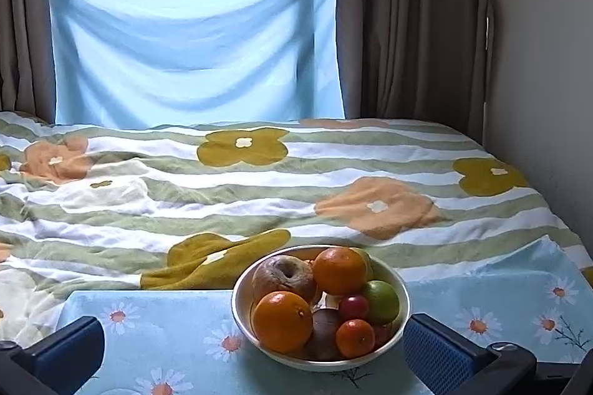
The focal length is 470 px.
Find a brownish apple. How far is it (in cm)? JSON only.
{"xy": [281, 276], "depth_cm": 48.8}
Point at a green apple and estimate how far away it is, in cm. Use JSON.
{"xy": [381, 301], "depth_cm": 47.1}
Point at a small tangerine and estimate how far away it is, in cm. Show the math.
Pixel: (354, 336)
Edges: (336, 344), (374, 332)
Span in pixels = sqrt((374 - 336)^2 + (344 - 332)^2) = 40 px
Real span ≈ 3.9 cm
Depth = focal length * real span / span in pixels = 470 * 3.9 / 40 = 45.8 cm
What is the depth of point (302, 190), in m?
1.153
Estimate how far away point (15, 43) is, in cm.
147.4
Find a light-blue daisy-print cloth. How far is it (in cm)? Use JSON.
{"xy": [184, 380], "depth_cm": 45.2}
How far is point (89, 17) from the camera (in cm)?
158.2
